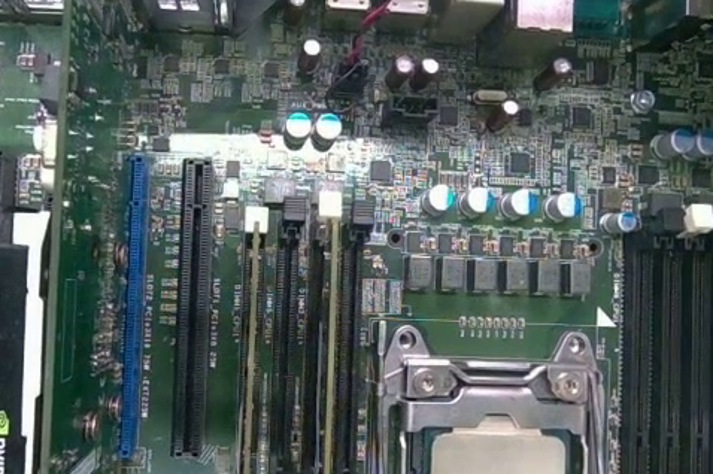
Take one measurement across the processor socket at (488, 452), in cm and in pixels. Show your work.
True size ≈ 7.6 cm
Opposite edges: (370, 447), (606, 458)
Apparent size = sqrt((606 - 370)^2 + (458 - 447)^2) = 236 px
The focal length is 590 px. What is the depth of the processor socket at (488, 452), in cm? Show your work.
Depth = focal length * true size / apparent size = 590 * 7.6 / 236 = 19.0 cm
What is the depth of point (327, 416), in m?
0.168
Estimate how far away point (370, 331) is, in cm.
18.8
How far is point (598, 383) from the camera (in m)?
0.188
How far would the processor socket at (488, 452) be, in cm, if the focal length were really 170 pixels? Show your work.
Depth = focal length * true size / apparent size = 170 * 7.6 / 236 = 5.5 cm
